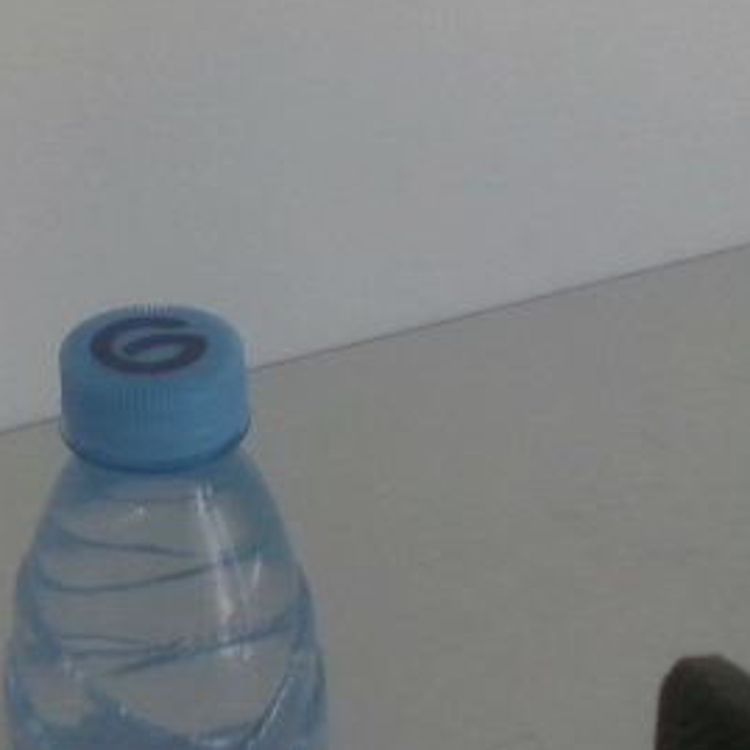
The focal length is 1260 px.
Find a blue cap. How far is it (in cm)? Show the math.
Position in the image: (157, 416)
Opposite edges: (62, 388), (243, 388)
Span in the image = 243 − 62 = 181 px
True span ≈ 3.1 cm
Depth = focal length × true span ÷ span in the image = 1260 × 3.1 ÷ 181 = 21.6 cm
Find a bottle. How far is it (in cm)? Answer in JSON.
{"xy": [163, 656], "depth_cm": 22.7}
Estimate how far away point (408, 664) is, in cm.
38.4
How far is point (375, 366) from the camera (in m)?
0.537
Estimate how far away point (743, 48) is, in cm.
56.1
